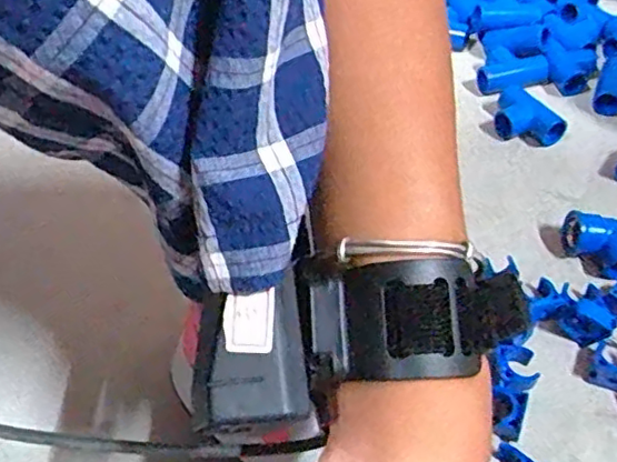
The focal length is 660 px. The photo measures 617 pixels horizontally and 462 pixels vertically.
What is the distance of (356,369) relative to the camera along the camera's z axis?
0.207 m

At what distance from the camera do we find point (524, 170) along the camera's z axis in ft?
1.901

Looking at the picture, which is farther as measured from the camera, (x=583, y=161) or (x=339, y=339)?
(x=583, y=161)

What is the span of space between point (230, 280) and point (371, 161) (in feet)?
0.194

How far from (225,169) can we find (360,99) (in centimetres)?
5.3

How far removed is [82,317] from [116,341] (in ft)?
0.122

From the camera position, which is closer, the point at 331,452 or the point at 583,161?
the point at 331,452

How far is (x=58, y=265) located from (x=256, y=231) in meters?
0.357

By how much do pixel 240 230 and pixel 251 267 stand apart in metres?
0.012

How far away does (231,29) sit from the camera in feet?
0.573

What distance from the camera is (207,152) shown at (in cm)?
19.1

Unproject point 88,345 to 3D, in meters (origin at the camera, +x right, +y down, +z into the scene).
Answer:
(-0.150, 0.078, 0.450)

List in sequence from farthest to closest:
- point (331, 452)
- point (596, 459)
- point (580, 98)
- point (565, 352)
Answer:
point (580, 98)
point (565, 352)
point (596, 459)
point (331, 452)

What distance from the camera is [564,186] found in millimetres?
553

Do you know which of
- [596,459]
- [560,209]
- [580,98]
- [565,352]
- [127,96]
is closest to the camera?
[127,96]

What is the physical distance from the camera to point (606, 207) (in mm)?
534

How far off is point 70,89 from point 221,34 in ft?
0.139

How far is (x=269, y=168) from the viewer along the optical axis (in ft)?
0.654

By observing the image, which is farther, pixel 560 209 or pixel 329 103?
pixel 560 209

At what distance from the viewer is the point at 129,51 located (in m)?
0.166

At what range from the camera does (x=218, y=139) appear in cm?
19.0

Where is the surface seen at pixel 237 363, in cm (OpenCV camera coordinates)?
(-2.1, 3.9, 19.7)

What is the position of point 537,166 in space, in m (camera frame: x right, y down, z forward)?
(0.198, -0.056, 0.578)
